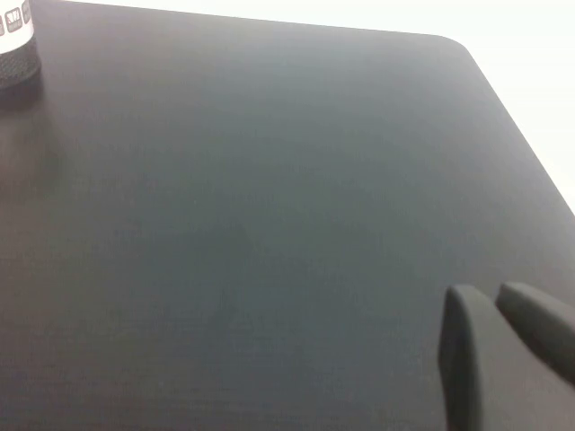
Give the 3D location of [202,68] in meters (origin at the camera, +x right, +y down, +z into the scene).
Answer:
(-0.071, -0.140, 0.497)

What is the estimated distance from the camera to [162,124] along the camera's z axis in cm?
40.8

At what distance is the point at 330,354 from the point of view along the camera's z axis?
0.875ft

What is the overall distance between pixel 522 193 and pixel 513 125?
0.125 m

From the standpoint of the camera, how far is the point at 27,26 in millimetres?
415

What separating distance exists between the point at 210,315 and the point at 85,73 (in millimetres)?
276

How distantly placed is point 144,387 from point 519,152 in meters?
0.384

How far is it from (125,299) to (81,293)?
0.071 feet

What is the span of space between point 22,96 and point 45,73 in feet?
0.144

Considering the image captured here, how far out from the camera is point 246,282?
29.5cm

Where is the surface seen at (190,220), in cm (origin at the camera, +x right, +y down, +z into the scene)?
(-5.4, -0.1, 32.7)

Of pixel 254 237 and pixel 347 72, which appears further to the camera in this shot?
pixel 347 72

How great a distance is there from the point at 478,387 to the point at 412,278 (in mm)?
247

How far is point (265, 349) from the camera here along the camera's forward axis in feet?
0.859

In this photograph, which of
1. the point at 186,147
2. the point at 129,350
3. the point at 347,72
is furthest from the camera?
the point at 347,72

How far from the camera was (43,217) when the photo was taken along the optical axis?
307 mm

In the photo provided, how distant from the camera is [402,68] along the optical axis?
0.584m

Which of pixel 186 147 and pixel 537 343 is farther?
pixel 186 147

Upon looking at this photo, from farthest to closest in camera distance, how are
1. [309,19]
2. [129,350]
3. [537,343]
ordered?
[309,19] > [129,350] > [537,343]

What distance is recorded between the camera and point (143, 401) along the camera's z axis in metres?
0.231

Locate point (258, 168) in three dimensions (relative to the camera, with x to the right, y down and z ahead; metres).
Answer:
(-0.015, -0.038, 0.384)

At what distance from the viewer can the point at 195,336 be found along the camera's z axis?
26.1cm

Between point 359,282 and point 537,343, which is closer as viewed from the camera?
point 537,343
